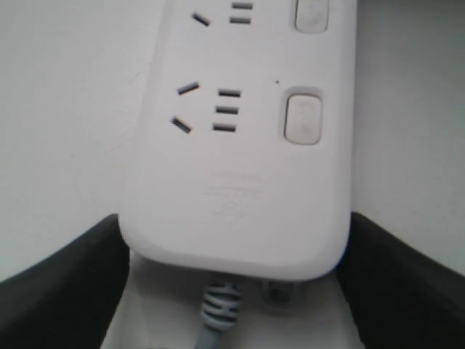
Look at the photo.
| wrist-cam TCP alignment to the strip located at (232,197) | 0.1 centimetres left, 2.8 centimetres up |
